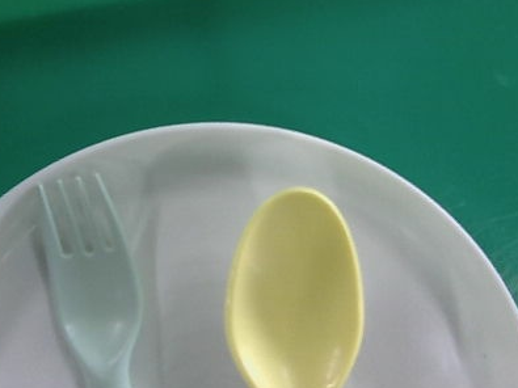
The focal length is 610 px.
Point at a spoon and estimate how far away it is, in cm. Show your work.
Pixel: (295, 295)
Edges: (226, 317), (362, 317)
Apparent span = 362 − 226 = 136 px
Physical span ≈ 3.3 cm
Distance from the camera = focal length × physical span ÷ apparent span = 610 × 3.3 ÷ 136 = 14.8 cm
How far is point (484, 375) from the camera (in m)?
0.17
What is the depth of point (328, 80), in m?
0.19
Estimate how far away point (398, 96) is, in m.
0.19
